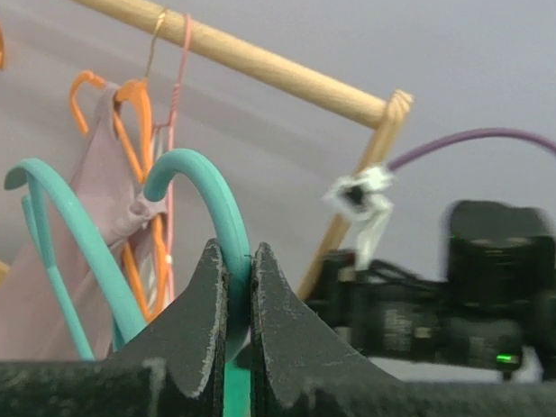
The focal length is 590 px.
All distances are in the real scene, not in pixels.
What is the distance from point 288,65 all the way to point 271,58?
1.7cm

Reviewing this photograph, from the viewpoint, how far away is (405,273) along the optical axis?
1.422 feet

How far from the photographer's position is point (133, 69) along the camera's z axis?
76.0 centimetres

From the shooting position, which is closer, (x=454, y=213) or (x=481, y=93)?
(x=454, y=213)

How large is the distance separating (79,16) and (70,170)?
0.757ft

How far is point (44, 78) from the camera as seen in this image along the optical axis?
79.7 centimetres

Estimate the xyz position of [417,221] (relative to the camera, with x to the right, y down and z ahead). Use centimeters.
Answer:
(17.6, 1.5, 75.8)

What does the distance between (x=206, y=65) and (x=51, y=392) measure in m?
0.727

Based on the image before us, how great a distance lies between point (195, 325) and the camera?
93 mm

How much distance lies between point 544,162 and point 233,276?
65.2 centimetres

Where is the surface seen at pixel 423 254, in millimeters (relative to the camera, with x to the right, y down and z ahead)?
(188, 59, 777)

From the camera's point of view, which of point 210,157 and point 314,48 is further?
point 210,157

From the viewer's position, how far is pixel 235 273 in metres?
0.127

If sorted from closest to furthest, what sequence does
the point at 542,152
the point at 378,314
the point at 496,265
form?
1. the point at 496,265
2. the point at 378,314
3. the point at 542,152

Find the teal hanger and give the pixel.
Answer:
(205, 176)

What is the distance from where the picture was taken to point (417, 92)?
0.686 m

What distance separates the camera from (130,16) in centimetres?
54.1

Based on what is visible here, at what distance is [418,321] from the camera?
0.412 meters
